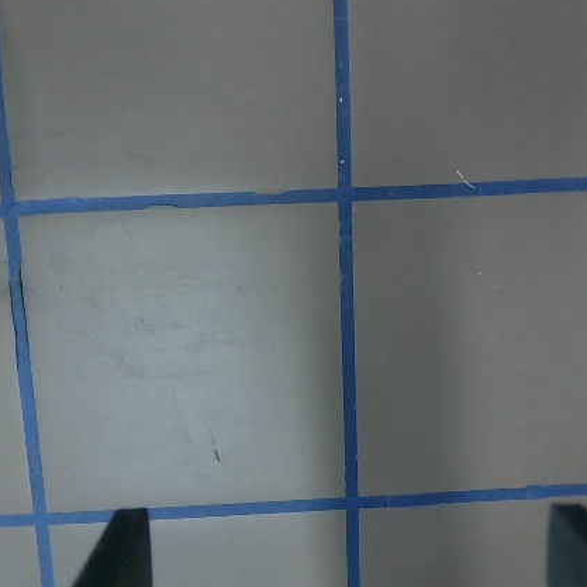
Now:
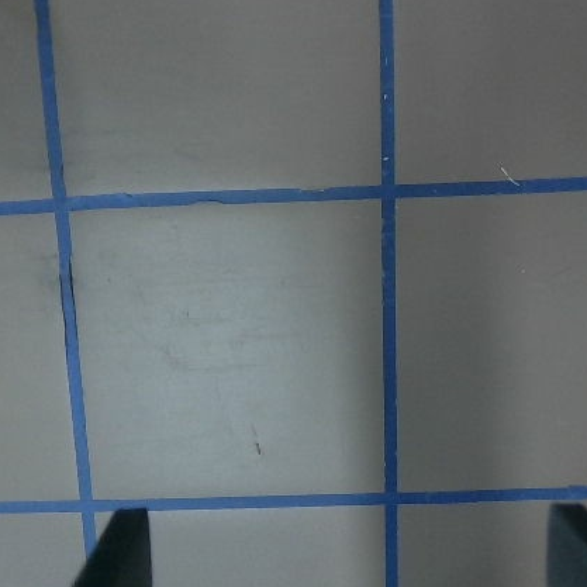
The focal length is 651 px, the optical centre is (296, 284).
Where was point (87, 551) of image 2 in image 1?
[42, 565]
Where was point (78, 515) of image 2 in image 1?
[31, 529]
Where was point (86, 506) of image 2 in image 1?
[40, 519]
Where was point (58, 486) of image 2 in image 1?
[11, 499]
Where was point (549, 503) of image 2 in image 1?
[508, 503]
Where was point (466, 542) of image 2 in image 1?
[427, 545]
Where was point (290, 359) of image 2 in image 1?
[248, 365]
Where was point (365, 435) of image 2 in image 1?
[325, 440]
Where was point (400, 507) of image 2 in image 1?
[361, 511]
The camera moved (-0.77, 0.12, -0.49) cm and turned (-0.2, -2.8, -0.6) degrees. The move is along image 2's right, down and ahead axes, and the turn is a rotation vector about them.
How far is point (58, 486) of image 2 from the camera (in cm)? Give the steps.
Same point in image 1: (11, 499)
Lens distortion: small
Without the rotation = (11, 499) rotated by (0.2, 2.8, 0.6) degrees = (46, 489)
Disparity in x = 46 - 58 = -12 px
Pixels from centre = 46 - 296 = -250 px
Depth = (focal length · move right - pixels from centre · move ahead) / disparity = (651 · (-0.77) - (-250) · (-0.49)) / (-12) = (-501.27 - 122.5) / (-12) = -623.77 / (-12) = 52.0 cm
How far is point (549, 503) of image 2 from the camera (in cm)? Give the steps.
Same point in image 1: (508, 503)
Lens distortion: small
Without the rotation = (508, 503) rotated by (0.2, 2.8, 0.6) degrees = (541, 507)
Disparity in x = 541 - 549 = -8 px, too small to triangulate
Depth by eye ≈ 51.2 cm
